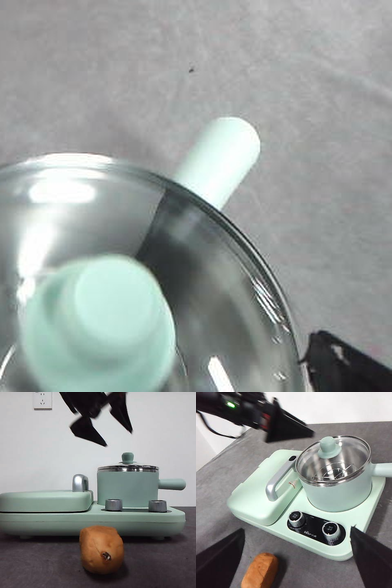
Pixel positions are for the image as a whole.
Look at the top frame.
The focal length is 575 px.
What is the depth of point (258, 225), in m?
0.422
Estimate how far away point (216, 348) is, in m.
0.227
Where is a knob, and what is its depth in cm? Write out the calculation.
Position in the image: (98, 334)
Opposite edges: (28, 369), (168, 305)
Size in the image = sqrt((168 - 28)^2 + (369 - 305)^2) = 154 px
True size ≈ 4.7 cm
Depth = focal length * true size / size in the image = 575 * 4.7 / 154 = 17.5 cm
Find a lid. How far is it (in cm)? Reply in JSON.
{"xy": [71, 341], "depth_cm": 16.7}
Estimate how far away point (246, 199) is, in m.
0.431
